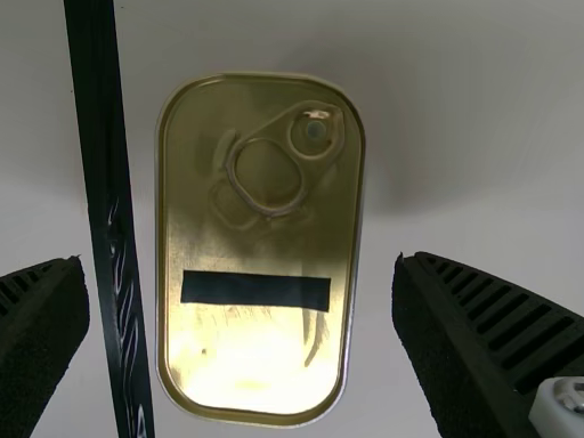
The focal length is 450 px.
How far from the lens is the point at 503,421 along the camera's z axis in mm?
63

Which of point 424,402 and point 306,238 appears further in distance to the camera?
point 424,402

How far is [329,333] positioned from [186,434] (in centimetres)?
10.4

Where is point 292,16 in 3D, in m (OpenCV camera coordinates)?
(0.000, -0.071, 0.159)

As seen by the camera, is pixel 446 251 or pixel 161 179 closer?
pixel 161 179

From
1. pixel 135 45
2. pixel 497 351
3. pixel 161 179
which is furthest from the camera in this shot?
pixel 135 45

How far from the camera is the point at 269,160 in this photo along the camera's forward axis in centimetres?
12.2

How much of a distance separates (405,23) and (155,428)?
0.19m

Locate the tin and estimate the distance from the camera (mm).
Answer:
[259, 241], 127 mm

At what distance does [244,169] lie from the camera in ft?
0.41

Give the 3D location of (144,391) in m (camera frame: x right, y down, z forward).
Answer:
(-0.064, 0.075, 0.189)

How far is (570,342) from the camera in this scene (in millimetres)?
76

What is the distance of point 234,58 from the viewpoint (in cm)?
16.2

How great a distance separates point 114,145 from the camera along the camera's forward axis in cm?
17.0

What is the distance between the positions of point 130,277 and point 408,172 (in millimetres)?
117

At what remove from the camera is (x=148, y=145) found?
0.555ft

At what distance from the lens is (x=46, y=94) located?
16.7 centimetres

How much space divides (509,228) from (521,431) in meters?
0.12
